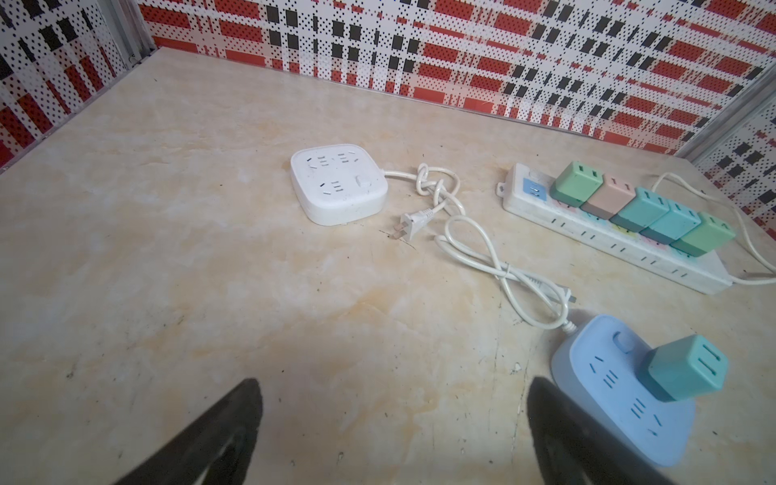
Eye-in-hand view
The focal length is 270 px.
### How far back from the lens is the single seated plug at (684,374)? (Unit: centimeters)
I'd estimate 20.8 centimeters.

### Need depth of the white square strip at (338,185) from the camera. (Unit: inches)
The depth is 11.8 inches.

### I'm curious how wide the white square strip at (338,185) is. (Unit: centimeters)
Around 10.4 centimeters, I'd say.

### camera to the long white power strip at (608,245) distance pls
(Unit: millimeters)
The long white power strip at (608,245) sits about 367 millimeters away.

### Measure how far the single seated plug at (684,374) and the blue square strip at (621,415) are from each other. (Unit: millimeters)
54 millimeters or so.

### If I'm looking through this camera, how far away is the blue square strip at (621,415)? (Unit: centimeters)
21.7 centimeters or so.

